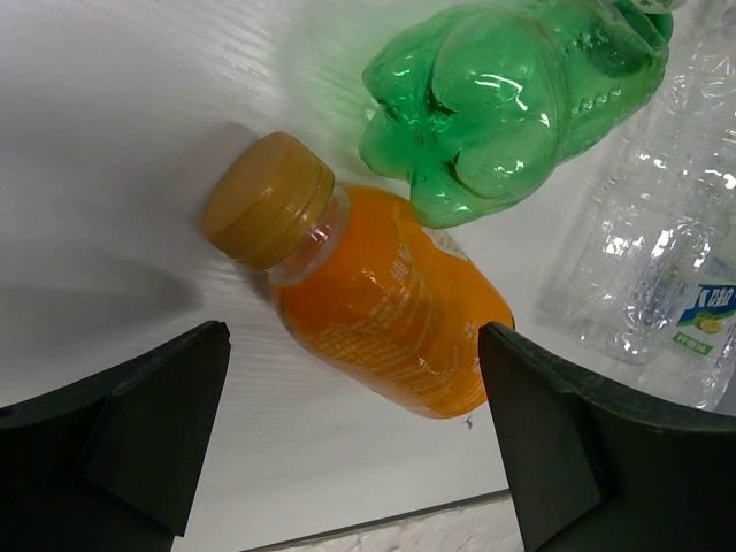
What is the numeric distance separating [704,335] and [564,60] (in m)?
0.301

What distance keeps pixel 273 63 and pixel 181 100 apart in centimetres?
3.1

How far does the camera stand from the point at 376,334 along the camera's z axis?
0.444 ft

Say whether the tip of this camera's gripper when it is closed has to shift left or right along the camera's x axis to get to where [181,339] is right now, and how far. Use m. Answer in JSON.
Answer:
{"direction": "left", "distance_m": 0.048}

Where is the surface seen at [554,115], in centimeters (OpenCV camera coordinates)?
(5.0, -4.5, 12.1)

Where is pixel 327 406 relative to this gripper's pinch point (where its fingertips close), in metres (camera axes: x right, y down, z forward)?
(-0.015, 0.044, 0.068)

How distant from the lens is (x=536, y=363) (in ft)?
0.345

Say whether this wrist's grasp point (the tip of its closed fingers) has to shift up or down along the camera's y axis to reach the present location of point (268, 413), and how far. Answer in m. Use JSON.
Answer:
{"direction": "down", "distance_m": 0.042}

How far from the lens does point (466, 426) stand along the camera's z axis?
11.64 inches

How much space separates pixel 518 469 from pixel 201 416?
0.287 feet

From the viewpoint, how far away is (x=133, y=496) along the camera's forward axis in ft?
0.302

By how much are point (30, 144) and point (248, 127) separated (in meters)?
0.059

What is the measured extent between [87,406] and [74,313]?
0.073m

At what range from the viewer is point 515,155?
119 millimetres

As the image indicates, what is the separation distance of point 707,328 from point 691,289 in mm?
31

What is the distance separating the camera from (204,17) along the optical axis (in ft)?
0.412

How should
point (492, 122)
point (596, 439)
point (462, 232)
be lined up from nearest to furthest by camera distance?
point (596, 439)
point (492, 122)
point (462, 232)

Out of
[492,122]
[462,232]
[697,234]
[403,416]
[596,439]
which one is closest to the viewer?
[596,439]

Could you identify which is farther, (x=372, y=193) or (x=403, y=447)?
(x=403, y=447)

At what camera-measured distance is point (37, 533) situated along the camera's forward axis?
0.069 meters

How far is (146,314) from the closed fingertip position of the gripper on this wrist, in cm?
7.1

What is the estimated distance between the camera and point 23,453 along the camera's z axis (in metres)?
0.064

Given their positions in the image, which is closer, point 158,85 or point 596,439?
point 596,439

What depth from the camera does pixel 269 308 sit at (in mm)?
177

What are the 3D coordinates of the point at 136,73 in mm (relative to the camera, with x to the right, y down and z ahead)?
(-65, -58, 122)

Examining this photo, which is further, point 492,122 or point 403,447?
point 403,447

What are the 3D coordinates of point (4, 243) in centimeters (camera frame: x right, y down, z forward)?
(-10.1, -1.1, 12.2)
